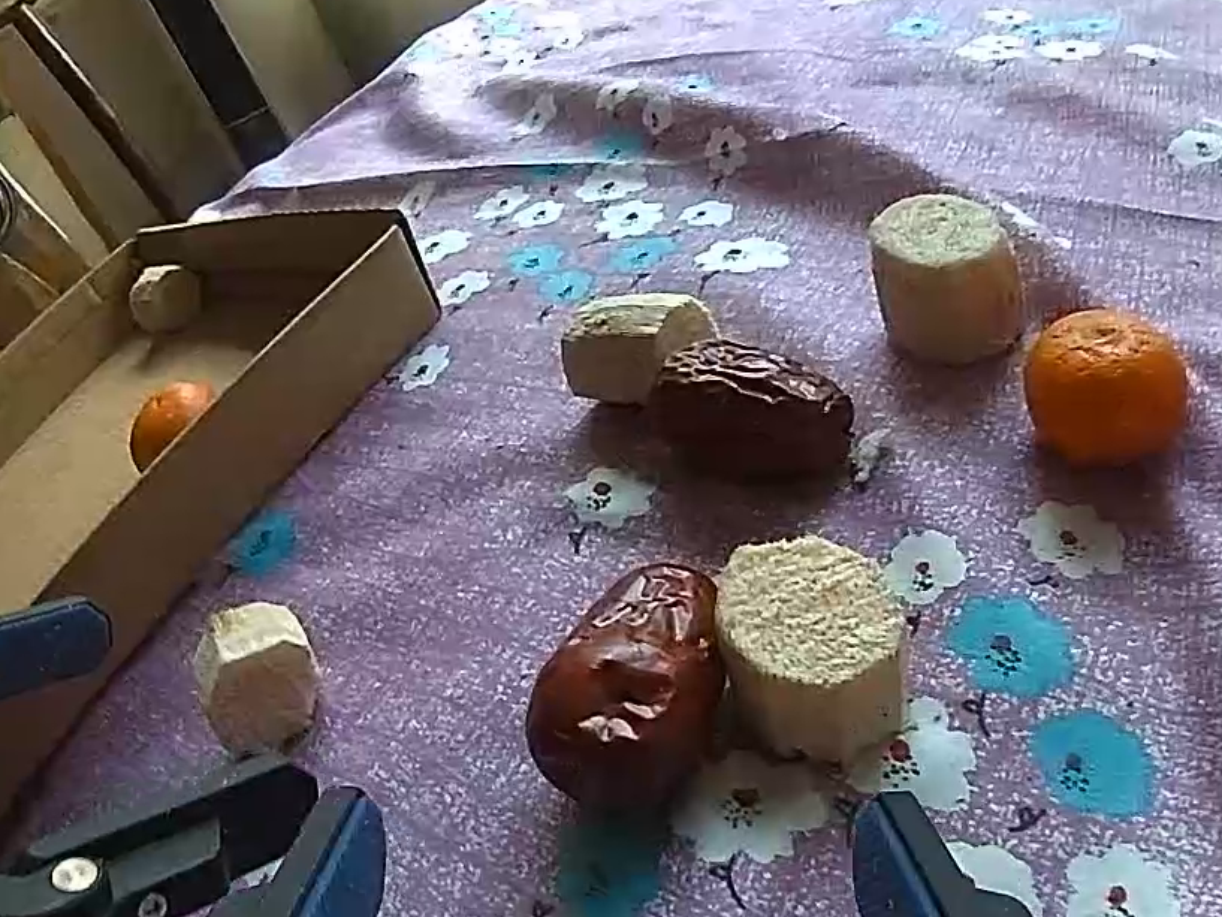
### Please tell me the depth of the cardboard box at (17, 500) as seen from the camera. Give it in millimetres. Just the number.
317

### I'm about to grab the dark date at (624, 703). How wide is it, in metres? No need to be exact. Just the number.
0.03

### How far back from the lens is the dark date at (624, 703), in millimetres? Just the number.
146

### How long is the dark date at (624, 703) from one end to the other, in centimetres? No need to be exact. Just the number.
4

